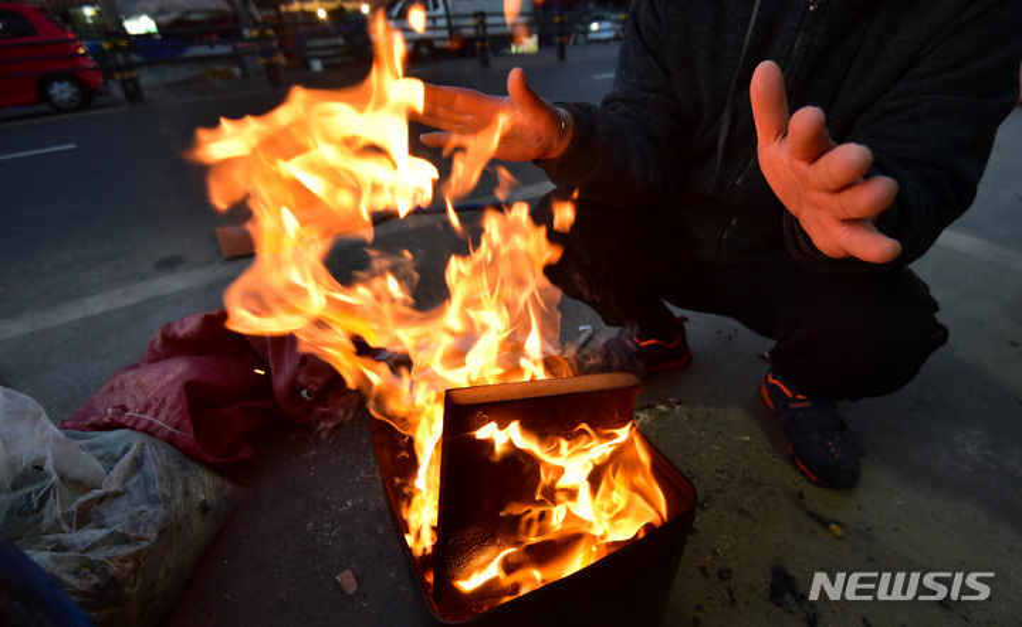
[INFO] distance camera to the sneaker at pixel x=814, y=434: 95 cm
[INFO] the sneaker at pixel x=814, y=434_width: 9 cm
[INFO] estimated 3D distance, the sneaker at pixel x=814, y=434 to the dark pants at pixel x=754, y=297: 22 cm
